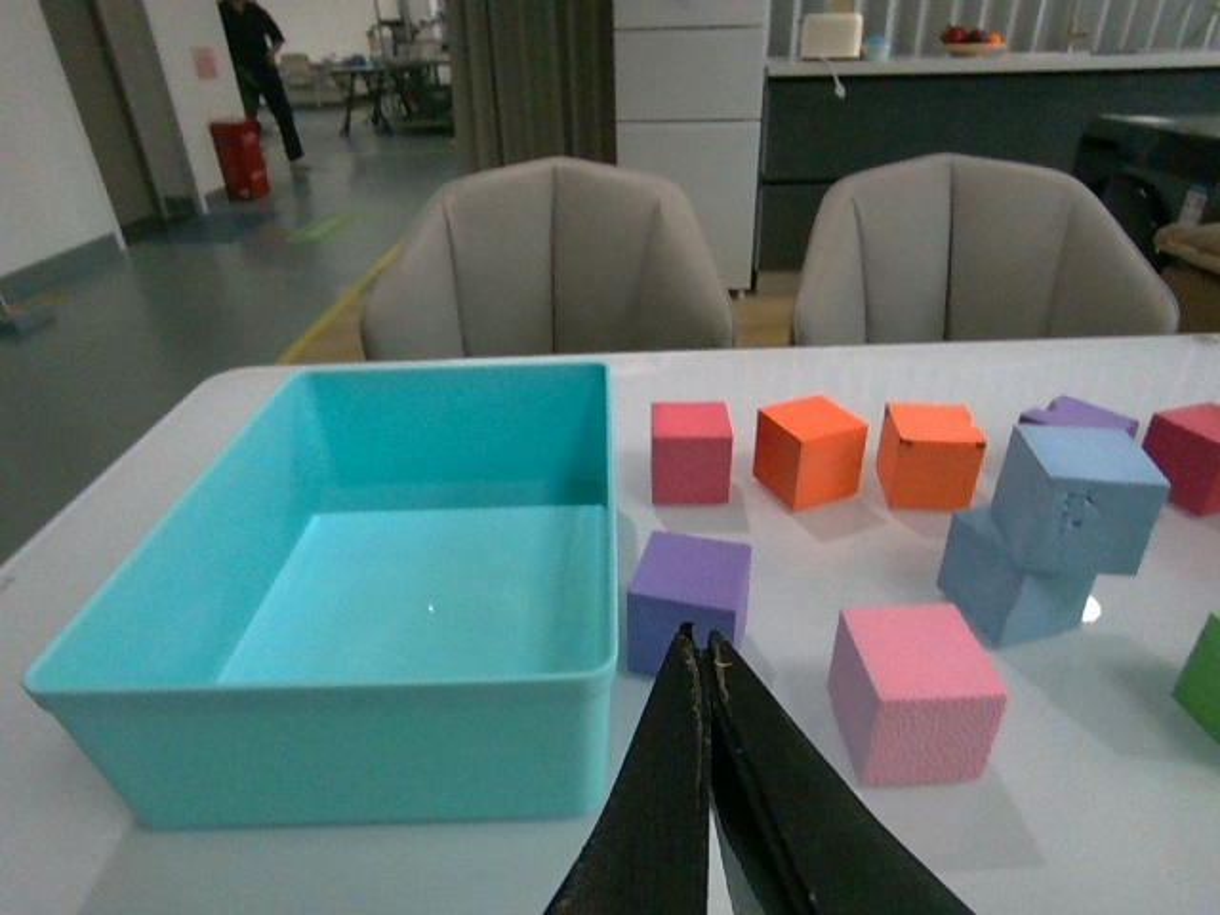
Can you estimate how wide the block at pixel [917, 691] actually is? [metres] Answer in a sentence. The physical width of the block at pixel [917, 691] comes out to 0.081 metres.
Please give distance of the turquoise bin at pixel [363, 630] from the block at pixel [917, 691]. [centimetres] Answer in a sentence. The turquoise bin at pixel [363, 630] and the block at pixel [917, 691] are 31.8 centimetres apart.
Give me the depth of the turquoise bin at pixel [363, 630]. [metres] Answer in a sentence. From the lens, the turquoise bin at pixel [363, 630] is about 0.468 metres away.
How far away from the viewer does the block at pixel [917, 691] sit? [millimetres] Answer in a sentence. In this image, the depth of the block at pixel [917, 691] is roughly 330 millimetres.
